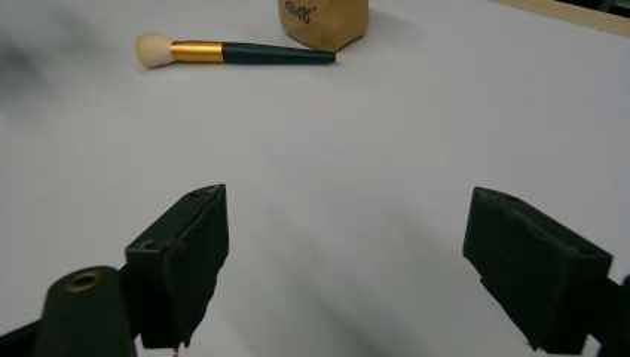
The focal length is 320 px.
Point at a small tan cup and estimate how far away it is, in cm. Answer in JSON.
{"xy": [324, 24], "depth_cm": 27.3}
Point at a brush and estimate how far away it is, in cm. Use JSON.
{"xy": [161, 51], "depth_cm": 28.3}
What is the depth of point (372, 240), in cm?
17.7
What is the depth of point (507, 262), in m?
0.082
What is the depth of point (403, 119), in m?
0.234
